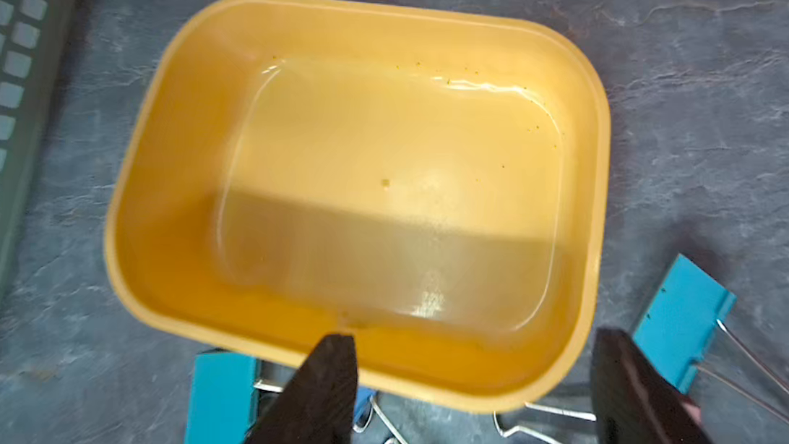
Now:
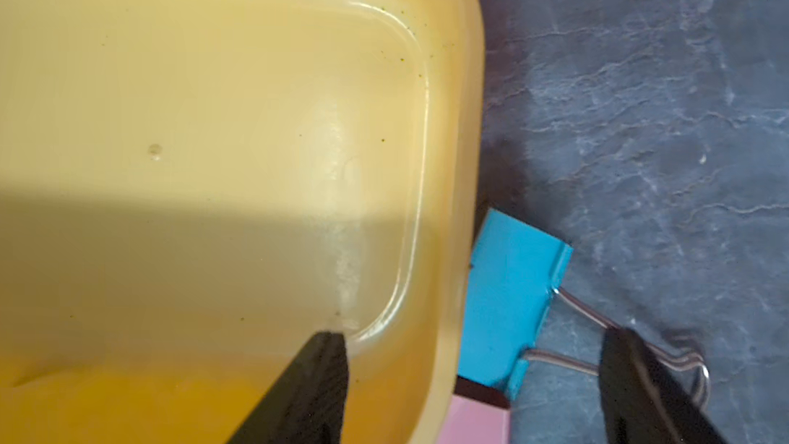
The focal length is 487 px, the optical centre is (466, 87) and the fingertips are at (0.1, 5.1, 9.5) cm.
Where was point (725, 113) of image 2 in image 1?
out of view
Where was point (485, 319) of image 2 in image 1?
[666, 333]
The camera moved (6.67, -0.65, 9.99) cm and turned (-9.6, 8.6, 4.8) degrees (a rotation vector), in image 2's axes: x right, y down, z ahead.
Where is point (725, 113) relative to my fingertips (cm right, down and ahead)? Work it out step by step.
Same point in image 1: out of view, so can't triangulate
Depth ≈ 19.0 cm
Right of the camera = (x − centre x) × depth / focal length = (725 − 466) × 19.0 / 487 = 10.1 cm
Down from the camera = (y − centre y) × depth / focal length = (113 − 87) × 19.0 / 487 = 1.0 cm
Offset = (right, down, depth) − fingertips = (10.1, 1.0, 19.0) − (0.1, 5.1, 9.5) = (10.0, -4.1, 9.5) cm
Is that point where the fingertips would close? no
